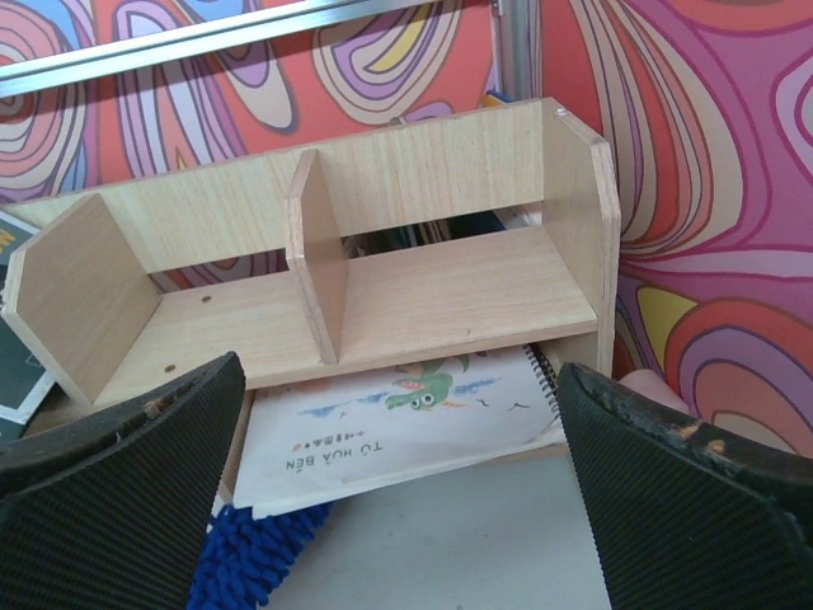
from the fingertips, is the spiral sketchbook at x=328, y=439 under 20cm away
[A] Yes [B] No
[B]

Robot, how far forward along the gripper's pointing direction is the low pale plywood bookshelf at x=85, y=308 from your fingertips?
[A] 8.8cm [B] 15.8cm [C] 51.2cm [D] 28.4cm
[B]

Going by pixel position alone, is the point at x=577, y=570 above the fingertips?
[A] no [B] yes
[A]

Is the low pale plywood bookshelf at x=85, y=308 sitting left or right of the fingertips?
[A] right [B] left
[B]

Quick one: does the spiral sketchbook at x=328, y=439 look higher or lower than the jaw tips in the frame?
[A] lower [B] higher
[A]

